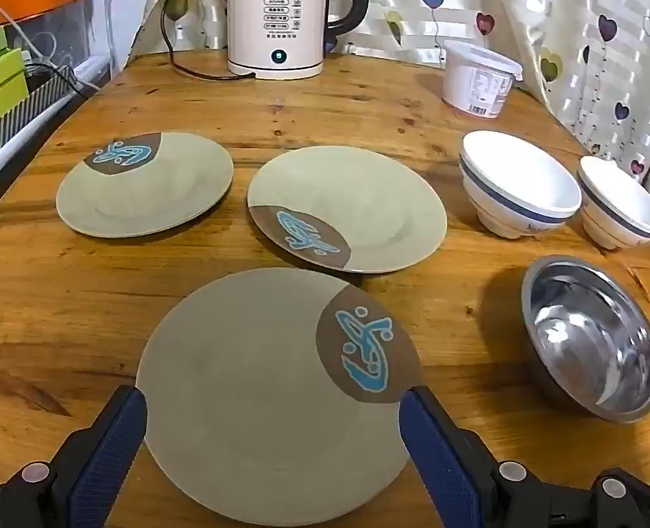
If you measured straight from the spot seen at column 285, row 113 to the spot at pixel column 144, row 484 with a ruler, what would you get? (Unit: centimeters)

39.7

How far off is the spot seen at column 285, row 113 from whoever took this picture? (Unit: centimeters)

43.1

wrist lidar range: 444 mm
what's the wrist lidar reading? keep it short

444 mm

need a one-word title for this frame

Tableware

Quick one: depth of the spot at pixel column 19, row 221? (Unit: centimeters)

26.7

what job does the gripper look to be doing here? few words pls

handling a plate

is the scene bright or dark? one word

Bright

